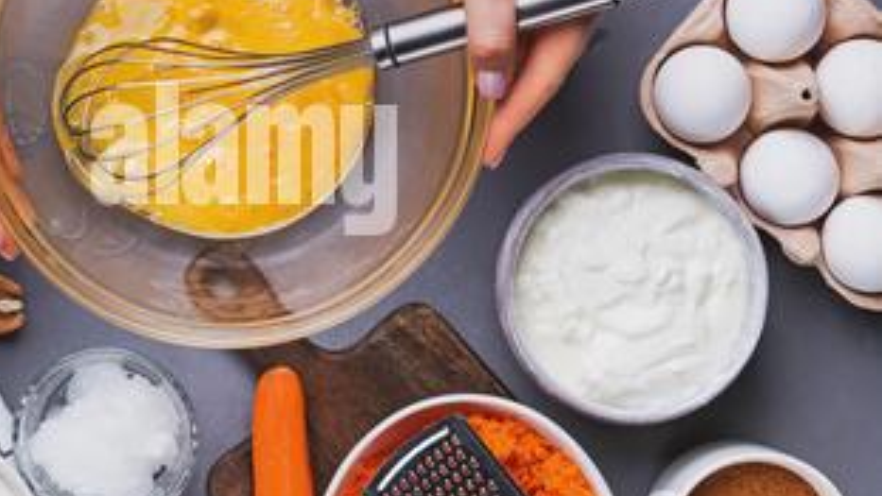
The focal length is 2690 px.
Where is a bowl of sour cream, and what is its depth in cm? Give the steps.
Position in the image: (633, 290)
Edges: (517, 213), (744, 364)
Size in the image = √((744 − 517)² + (364 − 213)²) = 273 px
Actual size ≈ 12.8 cm
Distance = focal length × actual size / size in the image = 2690 × 12.8 / 273 = 126.1 cm
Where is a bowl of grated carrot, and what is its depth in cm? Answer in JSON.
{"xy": [517, 454], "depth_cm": 125.1}
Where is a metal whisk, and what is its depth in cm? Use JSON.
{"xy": [290, 69], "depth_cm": 124.1}
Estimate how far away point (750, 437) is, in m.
1.298
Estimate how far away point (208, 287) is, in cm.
127.2
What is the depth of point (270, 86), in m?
1.247
